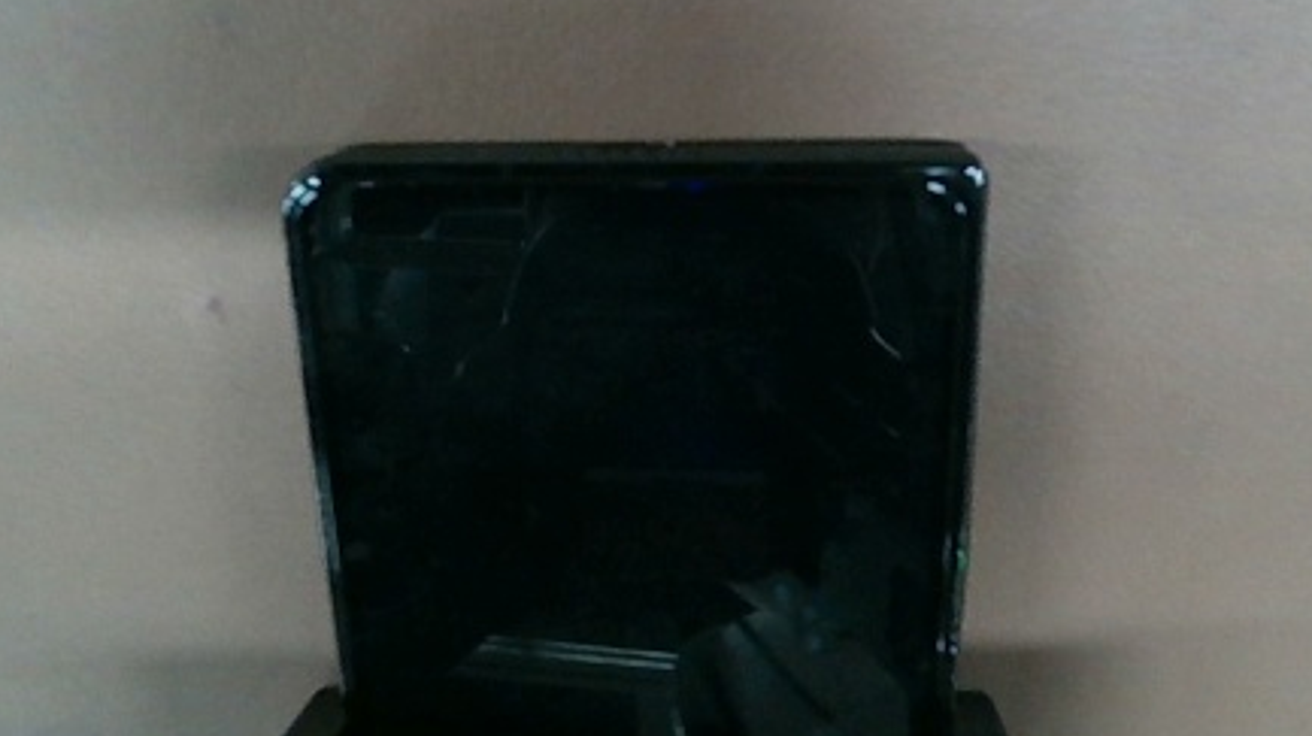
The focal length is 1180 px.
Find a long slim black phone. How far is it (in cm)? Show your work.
Pixel: (637, 392)
Opposite edges: (331, 573), (959, 573)
Apparent size = 959 - 331 = 628 px
True size: about 6.9 cm
Distance = focal length * true size / apparent size = 1180 * 6.9 / 628 = 13.0 cm
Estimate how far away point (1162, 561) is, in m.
0.142
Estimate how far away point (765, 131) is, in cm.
12.5
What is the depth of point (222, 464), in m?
0.135
